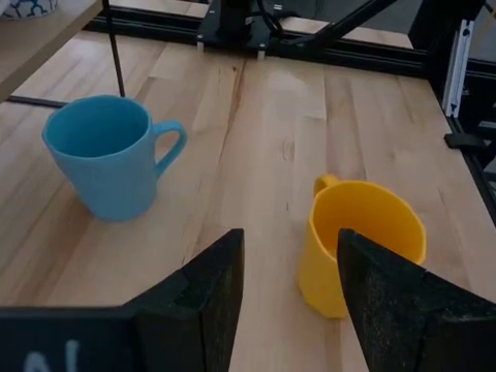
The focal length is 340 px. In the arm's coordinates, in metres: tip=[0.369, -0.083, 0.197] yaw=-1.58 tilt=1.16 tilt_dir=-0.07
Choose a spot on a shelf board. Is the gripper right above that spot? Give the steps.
Shelf board: at (5, 76)
Going straight down, the gripper lands: below the picture
Error right in the picture ≈ -0.194 m
Error up in the picture ≈ 0.162 m
Picture right, in the arm's axes = (cos(yaw), sin(yaw)) = (cos(-1.58), sin(-1.58)) = (-0.009, -1.000)
Picture up, in the arm's axes = (-sin(yaw), cos(yaw)) = (1.000, -0.009)
Move = error right * picture right + error up * picture up = -0.194 * (-0.009, -1.000) + 0.162 * (1.000, -0.009) = (0.164, 0.193) m
Target = tip + move = (0.369, -0.083) + (0.164, 0.193) = (0.533, 0.110) m
Distance to move = sqrt(0.164^2 + 0.193^2) = 0.253 m
Lined up (within 0.02 m)? 0.253 >= 0.02, so no
